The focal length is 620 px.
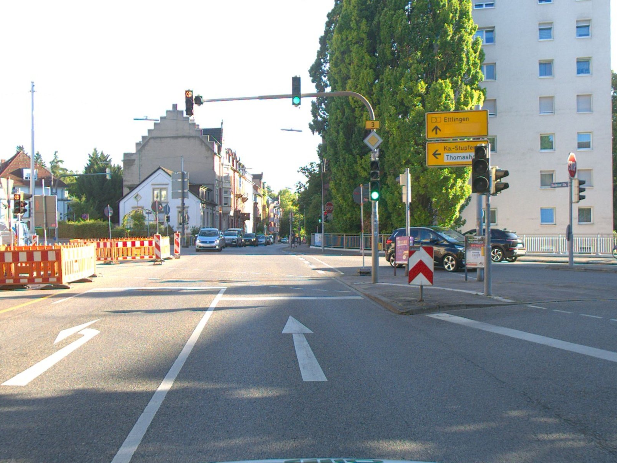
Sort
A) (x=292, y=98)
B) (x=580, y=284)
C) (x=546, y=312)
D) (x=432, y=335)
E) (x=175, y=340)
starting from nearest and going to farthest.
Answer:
(x=175, y=340)
(x=432, y=335)
(x=546, y=312)
(x=580, y=284)
(x=292, y=98)

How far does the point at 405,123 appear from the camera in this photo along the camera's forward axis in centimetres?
4205

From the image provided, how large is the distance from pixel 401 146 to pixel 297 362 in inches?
1434

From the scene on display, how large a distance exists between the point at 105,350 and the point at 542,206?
46.4 m

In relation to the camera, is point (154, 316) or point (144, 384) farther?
point (154, 316)

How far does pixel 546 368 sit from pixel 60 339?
6.59 metres

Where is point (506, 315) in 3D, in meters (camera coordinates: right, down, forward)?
(3.71, 1.50, 11.73)

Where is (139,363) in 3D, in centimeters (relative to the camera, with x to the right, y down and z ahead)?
(-201, 149, 737)

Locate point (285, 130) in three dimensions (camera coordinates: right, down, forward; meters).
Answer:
(-1.64, -6.85, 44.30)

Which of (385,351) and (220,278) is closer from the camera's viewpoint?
(385,351)

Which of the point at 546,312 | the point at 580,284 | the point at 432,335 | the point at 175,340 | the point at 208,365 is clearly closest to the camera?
the point at 208,365

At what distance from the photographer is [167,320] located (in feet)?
35.8

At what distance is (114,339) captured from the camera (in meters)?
9.02

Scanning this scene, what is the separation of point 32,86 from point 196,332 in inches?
1302

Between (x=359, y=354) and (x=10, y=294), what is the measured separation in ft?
39.2

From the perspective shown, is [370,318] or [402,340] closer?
[402,340]

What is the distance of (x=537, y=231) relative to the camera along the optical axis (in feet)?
161

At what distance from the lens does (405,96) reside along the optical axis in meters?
41.9

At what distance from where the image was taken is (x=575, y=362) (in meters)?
7.64

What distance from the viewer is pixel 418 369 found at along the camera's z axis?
7253 mm

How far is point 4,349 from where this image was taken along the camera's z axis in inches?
326

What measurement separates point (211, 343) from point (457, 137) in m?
11.5

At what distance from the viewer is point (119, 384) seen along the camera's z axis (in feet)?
21.1
